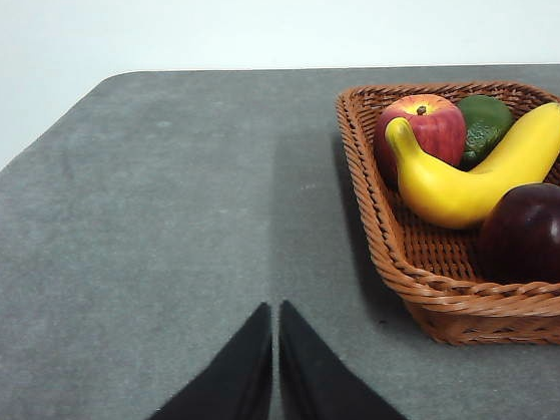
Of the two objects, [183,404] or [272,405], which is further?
[272,405]

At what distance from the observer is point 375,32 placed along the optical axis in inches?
26.22

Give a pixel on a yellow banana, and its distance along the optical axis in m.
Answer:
[469,181], 0.300 m

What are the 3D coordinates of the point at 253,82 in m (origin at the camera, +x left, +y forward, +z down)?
(0.037, 0.653, -0.183)

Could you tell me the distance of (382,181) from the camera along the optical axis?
35.3 cm

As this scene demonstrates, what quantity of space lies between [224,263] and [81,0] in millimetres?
516

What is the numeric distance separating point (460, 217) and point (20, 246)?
0.31 m

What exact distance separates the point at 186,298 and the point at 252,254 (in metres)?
0.06

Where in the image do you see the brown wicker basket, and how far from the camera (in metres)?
[420,277], 0.214 metres

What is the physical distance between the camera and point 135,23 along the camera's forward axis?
652 mm

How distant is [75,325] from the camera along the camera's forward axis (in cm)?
27.3

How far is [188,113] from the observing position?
55.7 cm

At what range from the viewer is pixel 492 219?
0.28 meters

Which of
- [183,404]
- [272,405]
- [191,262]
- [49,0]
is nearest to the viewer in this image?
[183,404]

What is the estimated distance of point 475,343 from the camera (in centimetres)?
25.8

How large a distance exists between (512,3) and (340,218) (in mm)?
503

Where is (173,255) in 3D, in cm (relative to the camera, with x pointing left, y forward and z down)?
(7.6, 32.5, 3.2)

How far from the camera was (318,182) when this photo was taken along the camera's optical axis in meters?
0.41

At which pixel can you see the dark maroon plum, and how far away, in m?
(540, 231), 0.248 m

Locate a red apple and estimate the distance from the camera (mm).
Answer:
(428, 125), 335 mm

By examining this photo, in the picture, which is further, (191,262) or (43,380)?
(191,262)

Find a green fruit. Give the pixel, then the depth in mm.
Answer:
[486, 123], 375 mm
